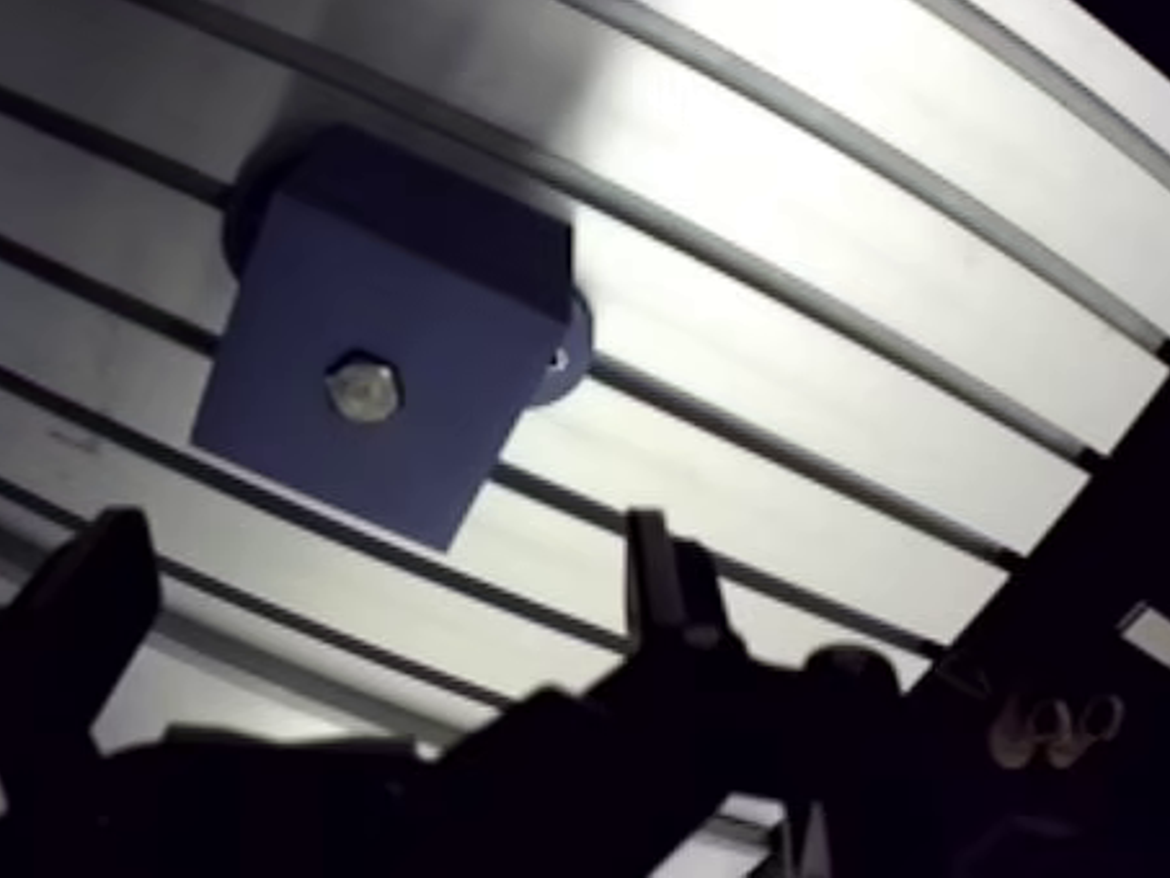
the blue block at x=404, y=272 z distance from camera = 0.220 metres
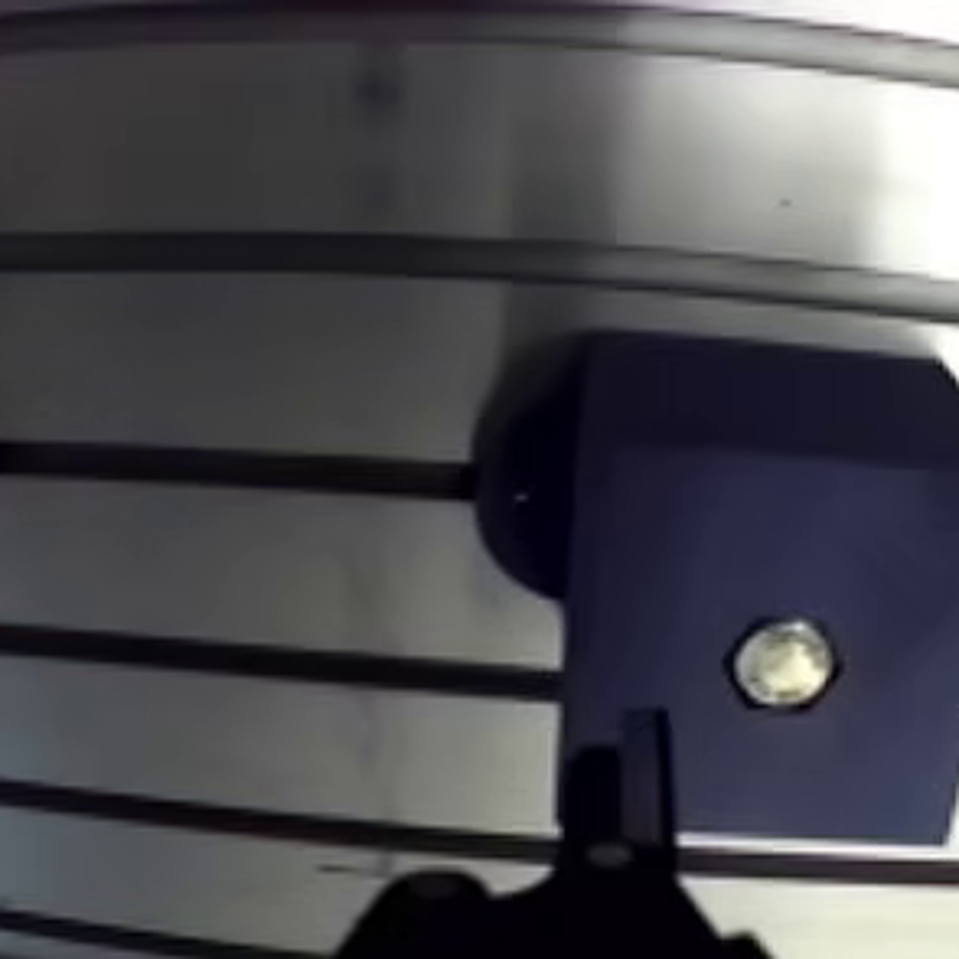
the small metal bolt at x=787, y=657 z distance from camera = 0.209 metres
